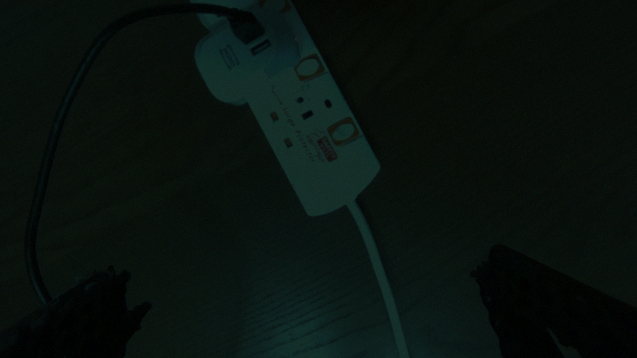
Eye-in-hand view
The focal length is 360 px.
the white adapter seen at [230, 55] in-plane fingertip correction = Left 0.040 m / up 0.035 m
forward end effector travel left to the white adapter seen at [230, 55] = 0.168 m
